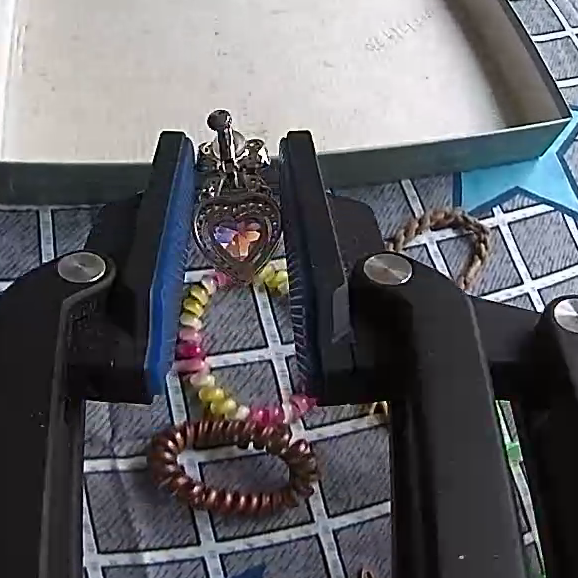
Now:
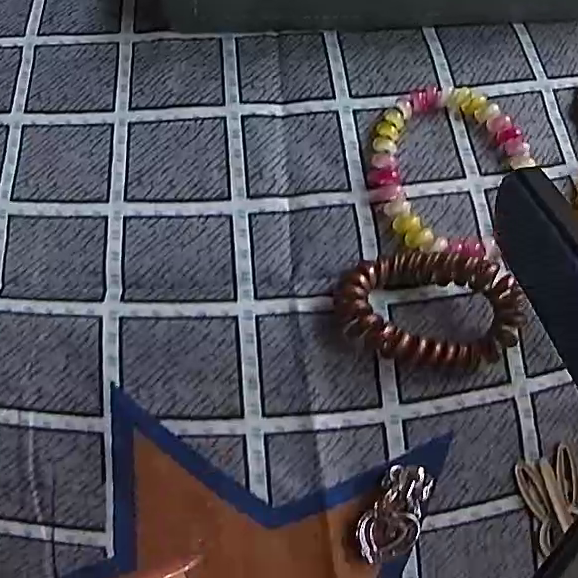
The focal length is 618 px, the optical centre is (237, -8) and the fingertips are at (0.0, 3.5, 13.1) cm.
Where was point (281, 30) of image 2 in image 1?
[94, 202]
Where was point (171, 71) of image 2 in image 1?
out of view
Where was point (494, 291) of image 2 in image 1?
[288, 455]
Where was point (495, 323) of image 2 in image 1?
[292, 479]
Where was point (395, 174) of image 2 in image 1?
[199, 348]
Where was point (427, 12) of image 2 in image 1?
[235, 184]
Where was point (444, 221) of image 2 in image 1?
[246, 388]
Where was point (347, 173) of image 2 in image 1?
[157, 345]
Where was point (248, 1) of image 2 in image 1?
[59, 183]
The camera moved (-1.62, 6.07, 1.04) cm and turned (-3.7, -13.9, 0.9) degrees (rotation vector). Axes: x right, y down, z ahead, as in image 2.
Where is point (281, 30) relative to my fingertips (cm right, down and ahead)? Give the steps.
Match in image 1: (94, 202)
Lens distortion: too large to triangulate
Estimated depth: about 26.1 cm
Right of the camera = (x - centre x) * depth / focal length = (281 - 237) * 26.1 / 618 = 1.9 cm
Down from the camera = (y - centre y) * depth / focal length = (30 - (-8)) * 26.1 / 618 = 1.6 cm
From the fingertips = (right, down, depth) - fingertips = (1.9, 1.6, 26.1) - (0.0, 3.5, 13.1) = (1.9, -1.9, 13.0) cm
If I closed now, would that point be between the fingertips? no
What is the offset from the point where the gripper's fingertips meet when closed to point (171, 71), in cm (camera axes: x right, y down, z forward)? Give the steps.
Match in image 1: out of view, so can't triangulate
Estimated depth: about 24.9 cm
Right of the camera = (x - centre x) * depth / focal length = (171 - 237) * 24.9 / 618 = -2.7 cm
Down from the camera = (y - centre y) * depth / focal length = (71 - (-8)) * 24.9 / 618 = 3.2 cm
From the fingertips = (right, down, depth) - fingertips = (-2.7, 3.2, 24.9) - (0.0, 3.5, 13.1) = (-2.7, -0.3, 11.8) cm
If I closed now, would that point be between the fingertips? no
